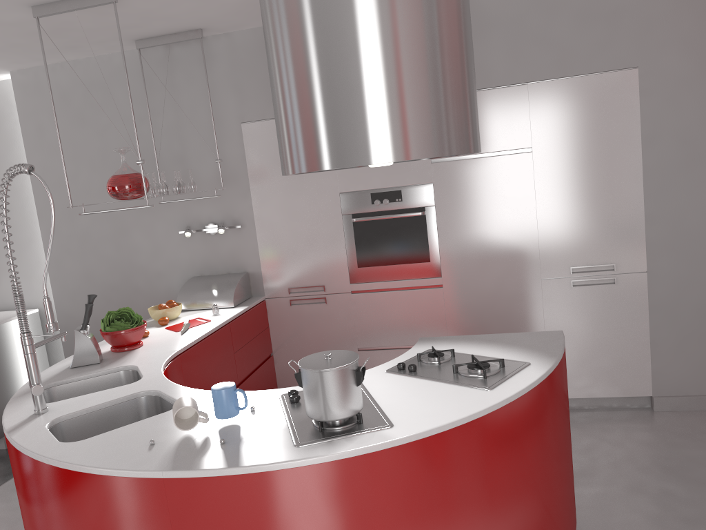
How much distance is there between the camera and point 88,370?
2806 mm

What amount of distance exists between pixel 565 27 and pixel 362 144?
238cm

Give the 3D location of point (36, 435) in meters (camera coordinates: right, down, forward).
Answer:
(-1.08, 0.58, 2.09)

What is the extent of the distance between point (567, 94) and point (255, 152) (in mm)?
1945

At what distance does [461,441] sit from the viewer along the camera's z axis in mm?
1829

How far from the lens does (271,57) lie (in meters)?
1.81

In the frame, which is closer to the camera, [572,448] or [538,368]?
[538,368]

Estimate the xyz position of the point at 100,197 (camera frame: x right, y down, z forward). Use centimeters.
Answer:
(-177, -48, 428)

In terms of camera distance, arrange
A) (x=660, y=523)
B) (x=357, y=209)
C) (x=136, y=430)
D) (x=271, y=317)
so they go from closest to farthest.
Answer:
(x=136, y=430) < (x=660, y=523) < (x=357, y=209) < (x=271, y=317)

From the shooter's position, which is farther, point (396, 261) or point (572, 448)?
point (396, 261)

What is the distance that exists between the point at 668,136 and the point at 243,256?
270 cm

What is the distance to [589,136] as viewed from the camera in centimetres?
354

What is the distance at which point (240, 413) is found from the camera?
2.06m

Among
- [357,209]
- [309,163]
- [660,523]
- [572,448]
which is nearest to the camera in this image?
[309,163]

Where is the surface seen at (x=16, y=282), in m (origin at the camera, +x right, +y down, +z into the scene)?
(-1.22, 0.06, 2.23)

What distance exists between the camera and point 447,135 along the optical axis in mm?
1719

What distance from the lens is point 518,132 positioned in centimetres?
362

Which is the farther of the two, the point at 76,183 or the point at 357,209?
the point at 76,183

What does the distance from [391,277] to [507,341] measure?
150cm

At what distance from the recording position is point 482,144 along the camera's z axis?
3.68 metres

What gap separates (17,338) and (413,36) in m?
4.04

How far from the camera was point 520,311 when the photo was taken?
3.80m

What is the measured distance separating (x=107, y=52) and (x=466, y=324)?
296 centimetres
